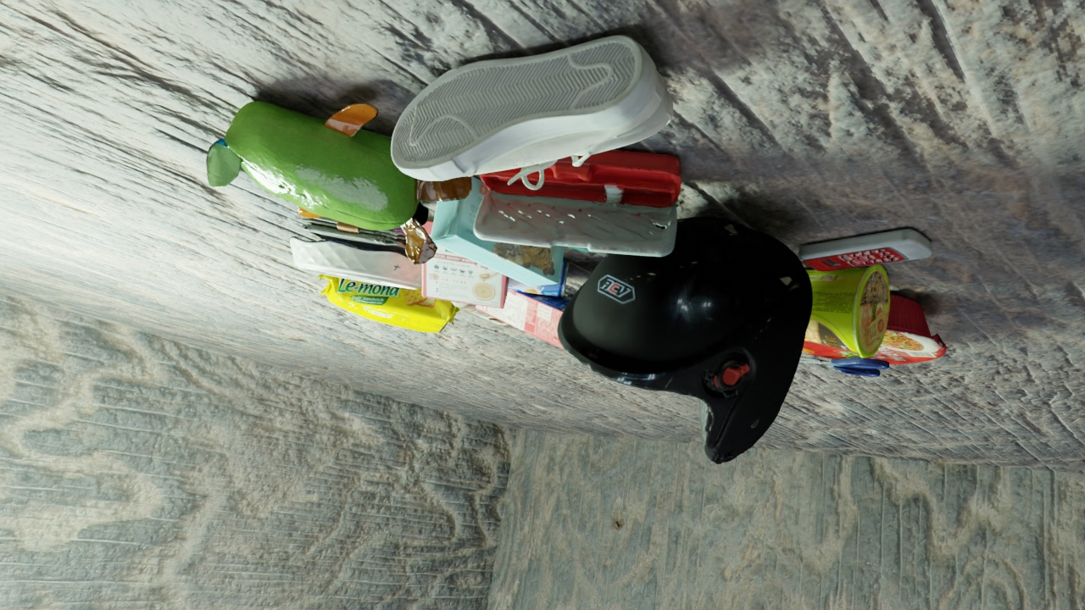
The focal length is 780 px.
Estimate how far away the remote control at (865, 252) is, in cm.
86.1
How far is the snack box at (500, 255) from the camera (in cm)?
90.9
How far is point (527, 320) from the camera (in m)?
1.086
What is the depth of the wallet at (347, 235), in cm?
104.6
